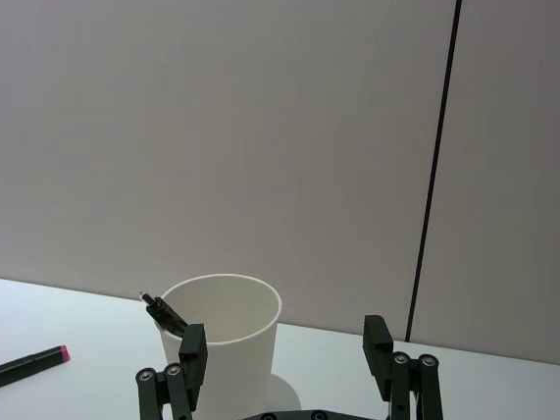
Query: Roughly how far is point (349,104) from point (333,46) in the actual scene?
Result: 5.1 cm
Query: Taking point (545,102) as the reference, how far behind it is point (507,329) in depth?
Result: 7.2 cm
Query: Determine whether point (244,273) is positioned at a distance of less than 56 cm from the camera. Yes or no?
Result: yes
